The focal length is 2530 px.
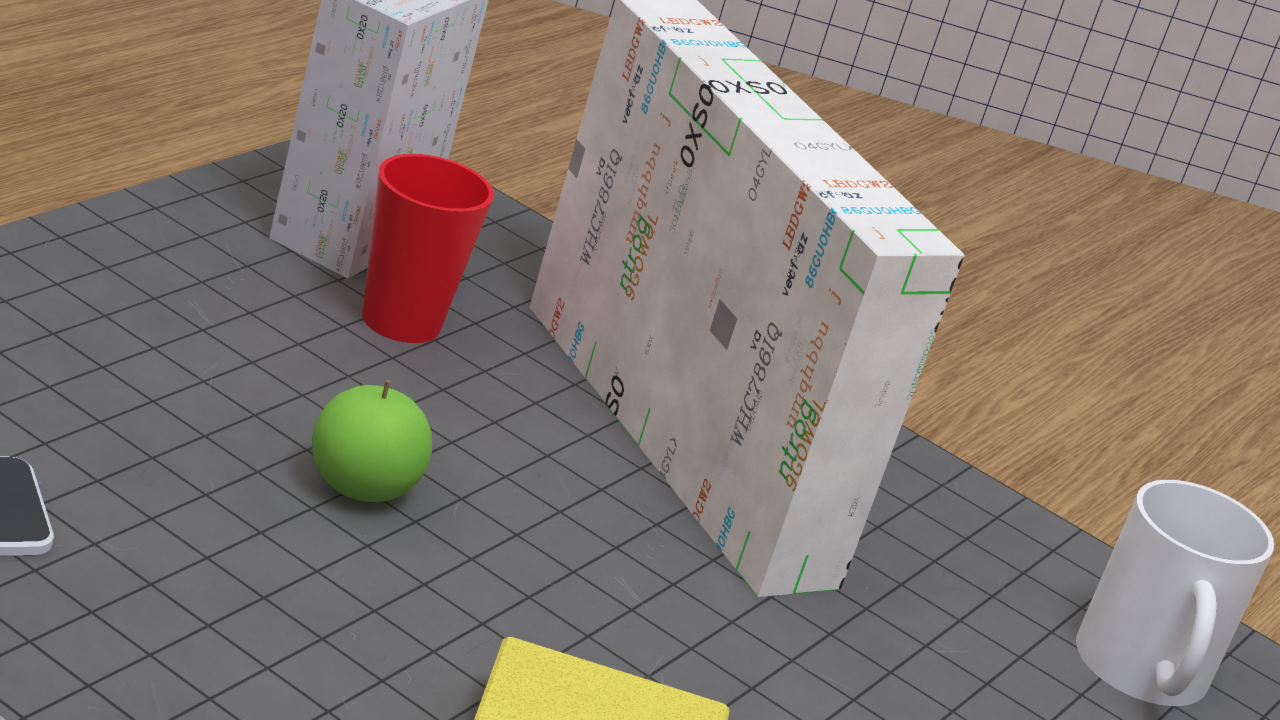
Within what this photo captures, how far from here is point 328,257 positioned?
152.3 centimetres

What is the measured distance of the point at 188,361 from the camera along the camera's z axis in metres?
1.395

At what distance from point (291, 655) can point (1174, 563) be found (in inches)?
18.15

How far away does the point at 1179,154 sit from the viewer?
3844 mm

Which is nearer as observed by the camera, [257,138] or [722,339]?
[722,339]

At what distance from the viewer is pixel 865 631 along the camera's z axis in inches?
52.83

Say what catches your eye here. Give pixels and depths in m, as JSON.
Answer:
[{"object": "cup", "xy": [421, 243], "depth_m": 1.435}, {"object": "mug", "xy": [1173, 592], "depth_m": 1.324}]

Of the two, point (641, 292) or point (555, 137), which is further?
point (555, 137)

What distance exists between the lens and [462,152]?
3.290 m

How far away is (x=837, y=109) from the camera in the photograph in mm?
3756

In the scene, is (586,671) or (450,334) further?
(450,334)

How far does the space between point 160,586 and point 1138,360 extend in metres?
2.256

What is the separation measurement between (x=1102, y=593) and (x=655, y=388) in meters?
0.272

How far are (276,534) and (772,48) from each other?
2.642 metres

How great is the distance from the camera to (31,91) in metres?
3.116

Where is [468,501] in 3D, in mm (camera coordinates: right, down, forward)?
(-91, 75, 1349)

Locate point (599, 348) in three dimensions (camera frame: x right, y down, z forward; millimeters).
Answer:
(-24, -7, 1478)

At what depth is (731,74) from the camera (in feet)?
4.566
